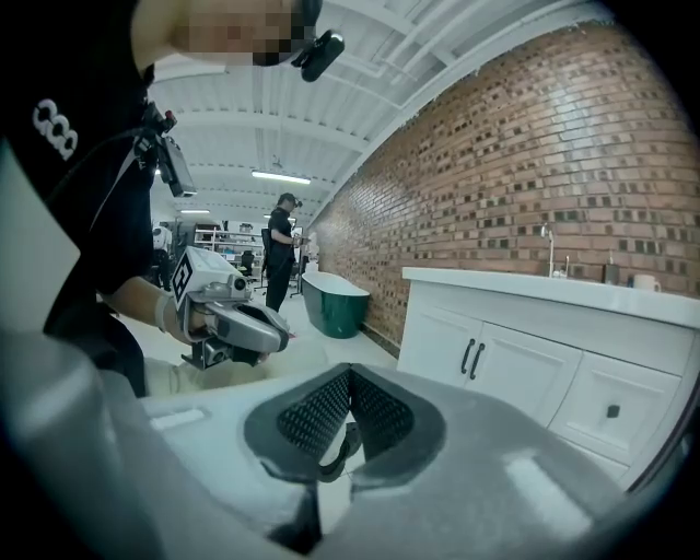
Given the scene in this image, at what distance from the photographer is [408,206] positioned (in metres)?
1.40

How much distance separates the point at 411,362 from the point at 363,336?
1.22 m

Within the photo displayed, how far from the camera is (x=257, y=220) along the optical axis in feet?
16.54

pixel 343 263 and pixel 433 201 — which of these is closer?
pixel 433 201

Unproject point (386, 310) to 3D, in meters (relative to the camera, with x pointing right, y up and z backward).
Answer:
(0.363, -0.321, -1.614)

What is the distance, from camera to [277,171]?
116.35 inches

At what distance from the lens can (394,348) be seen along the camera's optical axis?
144.6cm

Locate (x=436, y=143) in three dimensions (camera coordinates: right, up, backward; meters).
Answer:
(0.727, 1.133, -1.060)

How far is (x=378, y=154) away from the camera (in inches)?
74.84

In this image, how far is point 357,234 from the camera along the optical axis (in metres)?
2.34

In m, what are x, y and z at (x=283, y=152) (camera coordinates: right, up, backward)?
(-1.271, 2.399, -2.561)

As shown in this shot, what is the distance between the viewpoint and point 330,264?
3361 millimetres

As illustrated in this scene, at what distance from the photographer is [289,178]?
2894mm

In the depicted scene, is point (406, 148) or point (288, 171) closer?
point (406, 148)

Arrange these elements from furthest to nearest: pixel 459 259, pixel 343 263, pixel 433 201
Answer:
1. pixel 343 263
2. pixel 433 201
3. pixel 459 259

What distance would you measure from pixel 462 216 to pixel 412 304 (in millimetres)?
734

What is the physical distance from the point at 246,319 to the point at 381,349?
161.9cm

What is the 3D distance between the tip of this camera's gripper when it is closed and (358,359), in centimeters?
145.3

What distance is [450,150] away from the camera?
958 mm

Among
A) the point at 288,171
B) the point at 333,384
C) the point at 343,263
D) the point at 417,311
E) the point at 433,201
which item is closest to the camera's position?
the point at 333,384

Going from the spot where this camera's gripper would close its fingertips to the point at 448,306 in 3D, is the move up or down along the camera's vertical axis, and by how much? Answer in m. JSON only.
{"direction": "down", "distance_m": 0.050}

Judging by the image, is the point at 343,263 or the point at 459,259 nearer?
the point at 459,259

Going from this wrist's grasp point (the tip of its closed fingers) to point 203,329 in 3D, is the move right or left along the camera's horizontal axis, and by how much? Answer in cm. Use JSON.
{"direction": "left", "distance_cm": 19.3}

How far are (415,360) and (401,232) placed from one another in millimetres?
1163

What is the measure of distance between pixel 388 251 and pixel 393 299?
0.49 meters

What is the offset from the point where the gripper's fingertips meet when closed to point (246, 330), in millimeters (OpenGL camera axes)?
(-104, -3, -48)

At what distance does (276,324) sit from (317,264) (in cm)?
395.9
